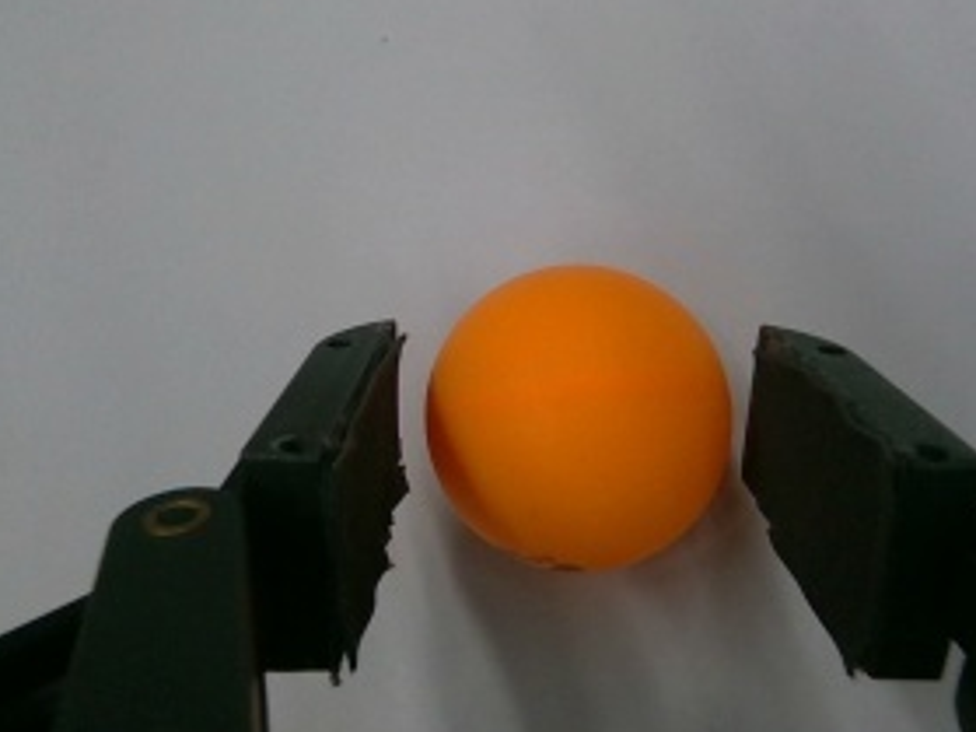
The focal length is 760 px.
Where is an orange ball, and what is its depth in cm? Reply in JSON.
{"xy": [578, 401], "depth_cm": 7.9}
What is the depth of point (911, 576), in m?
0.07
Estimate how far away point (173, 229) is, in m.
0.15
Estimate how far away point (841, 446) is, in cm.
7.3
